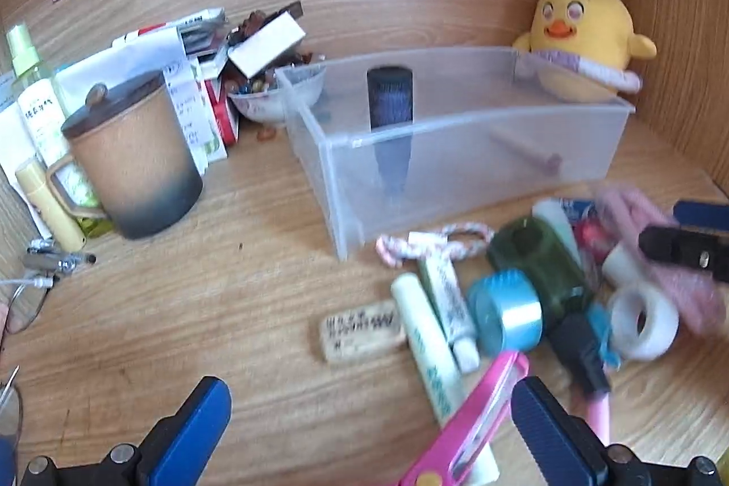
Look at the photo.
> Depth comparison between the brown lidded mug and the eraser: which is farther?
brown lidded mug
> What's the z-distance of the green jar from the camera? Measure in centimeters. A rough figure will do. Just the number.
15
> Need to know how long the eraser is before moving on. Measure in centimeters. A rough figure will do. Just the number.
4
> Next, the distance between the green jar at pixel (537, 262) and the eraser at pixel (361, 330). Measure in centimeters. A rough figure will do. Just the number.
9
